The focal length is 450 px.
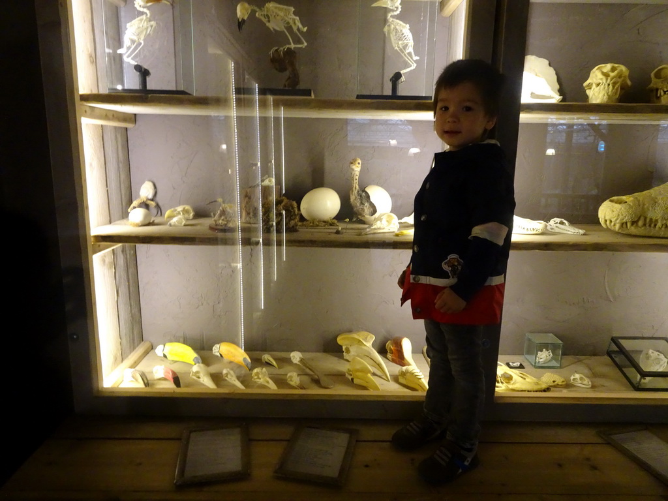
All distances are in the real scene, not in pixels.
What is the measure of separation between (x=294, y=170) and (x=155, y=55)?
1.73 ft

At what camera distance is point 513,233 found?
4.61ft

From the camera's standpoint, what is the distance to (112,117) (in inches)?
56.2

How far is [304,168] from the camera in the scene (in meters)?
1.52

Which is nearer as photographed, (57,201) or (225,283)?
(57,201)

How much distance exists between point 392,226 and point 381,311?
383 mm

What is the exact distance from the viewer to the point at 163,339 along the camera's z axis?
1.69 m

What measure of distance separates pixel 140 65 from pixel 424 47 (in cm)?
83

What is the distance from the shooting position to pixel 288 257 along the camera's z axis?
153 centimetres

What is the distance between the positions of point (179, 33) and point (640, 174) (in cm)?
152

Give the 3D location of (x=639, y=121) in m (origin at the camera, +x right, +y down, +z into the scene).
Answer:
(0.96, -0.41, 1.42)

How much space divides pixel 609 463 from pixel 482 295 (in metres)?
0.66

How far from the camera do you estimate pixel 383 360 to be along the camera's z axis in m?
1.61

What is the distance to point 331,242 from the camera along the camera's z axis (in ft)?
4.38

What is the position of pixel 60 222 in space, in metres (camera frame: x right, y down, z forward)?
(-0.78, -0.08, 1.27)

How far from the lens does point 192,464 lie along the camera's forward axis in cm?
119

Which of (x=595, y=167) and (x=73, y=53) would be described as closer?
(x=73, y=53)

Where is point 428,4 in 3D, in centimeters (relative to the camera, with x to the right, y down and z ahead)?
(28, -73, 133)

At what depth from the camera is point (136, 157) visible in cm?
159

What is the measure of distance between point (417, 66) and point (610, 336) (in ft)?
3.89
